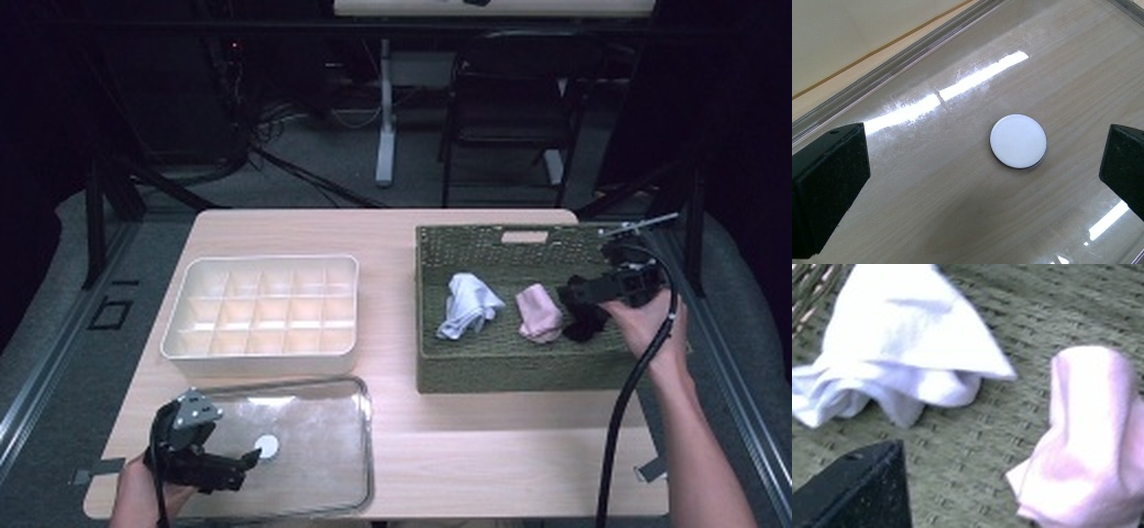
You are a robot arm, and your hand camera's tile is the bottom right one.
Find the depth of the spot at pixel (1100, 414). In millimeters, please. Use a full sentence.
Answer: The spot at pixel (1100, 414) is at a depth of 184 mm.
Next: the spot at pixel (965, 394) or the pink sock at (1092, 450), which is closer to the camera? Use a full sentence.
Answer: In the comparison between the spot at pixel (965, 394) and the pink sock at (1092, 450), the closer to the camera is the pink sock at (1092, 450).
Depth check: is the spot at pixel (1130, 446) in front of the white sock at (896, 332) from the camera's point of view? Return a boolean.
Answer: True
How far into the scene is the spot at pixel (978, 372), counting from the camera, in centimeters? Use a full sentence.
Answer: The range from the camera to the spot at pixel (978, 372) is 24.4 cm.
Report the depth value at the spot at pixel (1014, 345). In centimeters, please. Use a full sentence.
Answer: From the viewpoint of this photo, the spot at pixel (1014, 345) is 27.6 cm away.
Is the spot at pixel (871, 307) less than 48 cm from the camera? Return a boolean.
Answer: True
